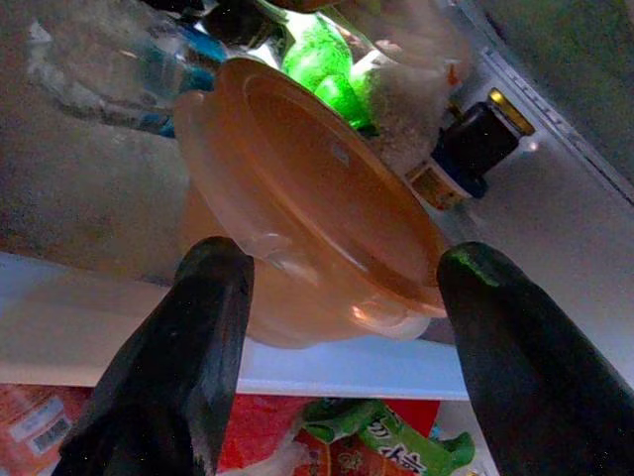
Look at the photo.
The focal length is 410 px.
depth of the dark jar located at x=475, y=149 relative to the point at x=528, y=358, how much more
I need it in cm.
38.6

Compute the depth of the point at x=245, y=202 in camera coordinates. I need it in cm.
10.1

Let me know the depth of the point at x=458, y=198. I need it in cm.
46.4

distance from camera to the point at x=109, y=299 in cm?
12.9

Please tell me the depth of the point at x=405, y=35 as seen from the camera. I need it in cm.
35.4

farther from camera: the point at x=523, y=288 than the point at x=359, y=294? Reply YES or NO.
NO

